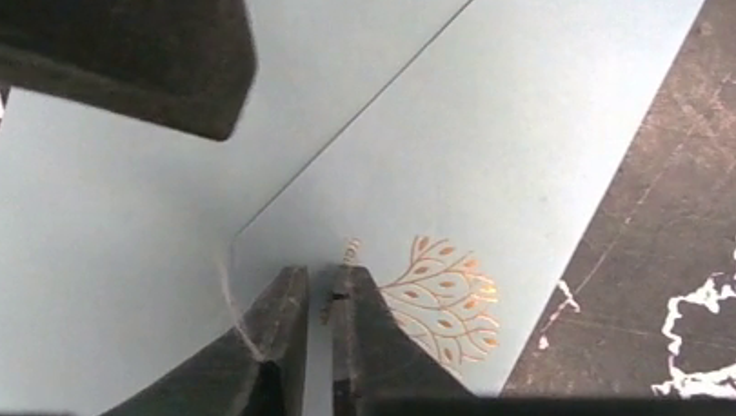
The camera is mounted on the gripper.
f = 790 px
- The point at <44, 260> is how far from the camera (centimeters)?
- Approximately 15.5 centimeters.
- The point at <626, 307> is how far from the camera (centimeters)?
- Approximately 15.3 centimeters.
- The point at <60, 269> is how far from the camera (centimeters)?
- Approximately 15.5 centimeters.
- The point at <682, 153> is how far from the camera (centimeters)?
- Approximately 14.5 centimeters.
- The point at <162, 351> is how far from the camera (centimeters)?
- Approximately 15.8 centimeters.
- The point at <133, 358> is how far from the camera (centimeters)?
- Approximately 15.9 centimeters.
